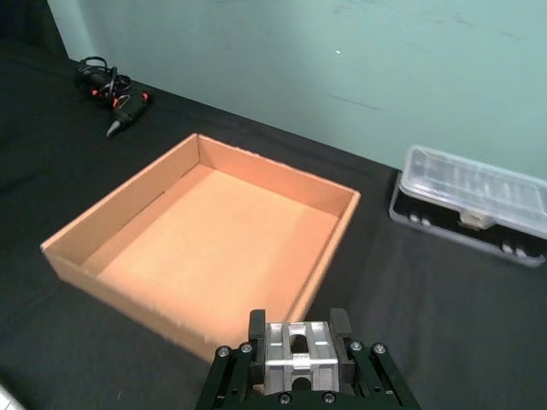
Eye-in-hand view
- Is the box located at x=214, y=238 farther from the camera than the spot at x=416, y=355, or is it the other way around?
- The box located at x=214, y=238
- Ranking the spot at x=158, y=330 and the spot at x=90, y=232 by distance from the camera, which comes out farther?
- The spot at x=90, y=232
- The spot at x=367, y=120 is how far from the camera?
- 71.6 cm
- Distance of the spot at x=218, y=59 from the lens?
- 80.1 cm
